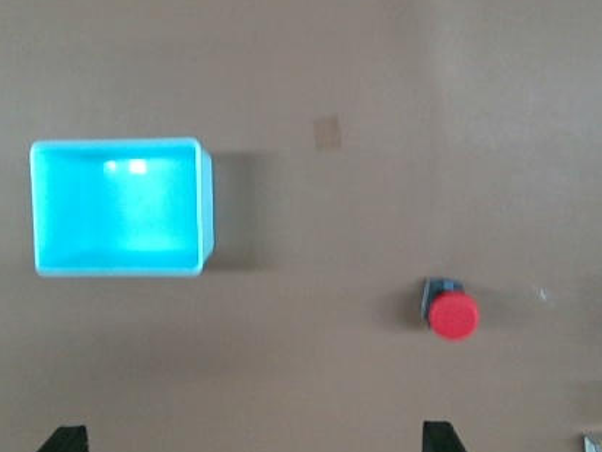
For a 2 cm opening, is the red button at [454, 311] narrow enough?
No.
